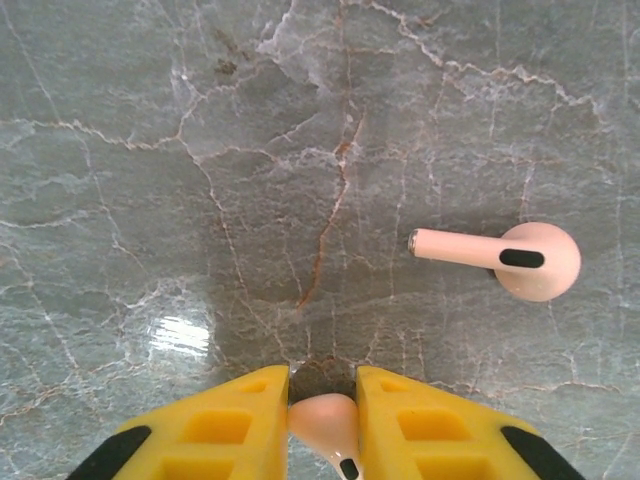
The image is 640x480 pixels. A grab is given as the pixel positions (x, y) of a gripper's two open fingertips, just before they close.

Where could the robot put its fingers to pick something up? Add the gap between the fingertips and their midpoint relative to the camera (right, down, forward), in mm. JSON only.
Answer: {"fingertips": [[477, 341], [492, 172]], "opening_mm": 38, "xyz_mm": [34, 6, 82]}

